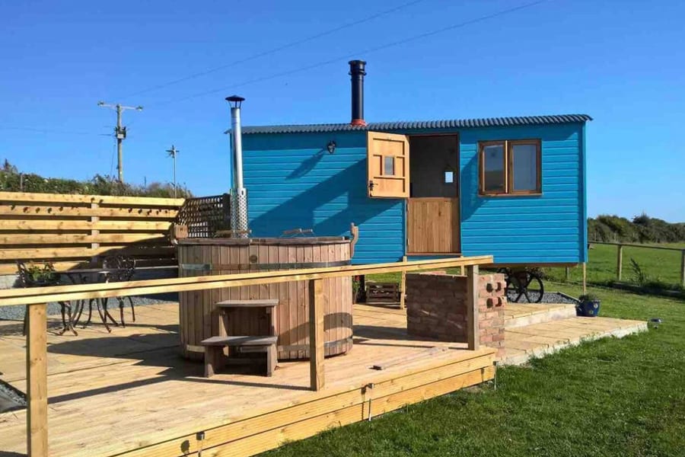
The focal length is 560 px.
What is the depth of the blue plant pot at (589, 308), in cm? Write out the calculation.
Edge pixels: (576, 308), (599, 308)
True size ~ 37.4 cm
Apparent size = 599 - 576 = 23 px
Depth = focal length * true size / apparent size = 560 * 37.4 / 23 = 910.6 cm
